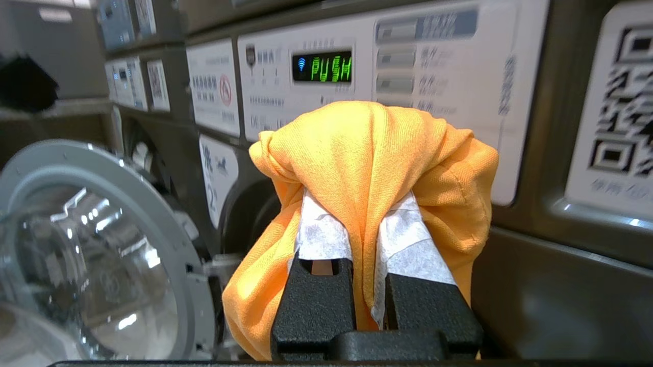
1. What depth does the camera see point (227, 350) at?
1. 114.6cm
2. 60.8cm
2.
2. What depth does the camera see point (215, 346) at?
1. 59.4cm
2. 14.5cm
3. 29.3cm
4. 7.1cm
1.
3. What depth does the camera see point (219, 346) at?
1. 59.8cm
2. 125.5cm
1.
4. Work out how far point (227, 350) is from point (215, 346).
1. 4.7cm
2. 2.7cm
2.
